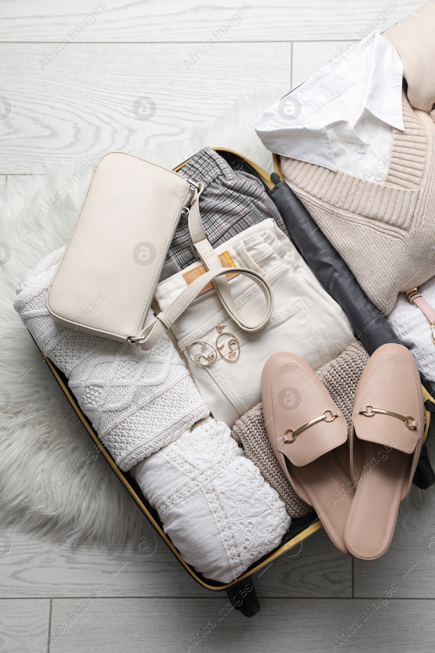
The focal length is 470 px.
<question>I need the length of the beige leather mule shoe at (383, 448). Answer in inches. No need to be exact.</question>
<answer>10 in.</answer>
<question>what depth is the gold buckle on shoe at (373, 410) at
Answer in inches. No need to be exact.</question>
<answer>22 in.</answer>
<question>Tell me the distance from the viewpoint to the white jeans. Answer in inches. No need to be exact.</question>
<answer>24 in.</answer>
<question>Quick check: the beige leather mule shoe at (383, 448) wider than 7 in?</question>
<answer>No.</answer>
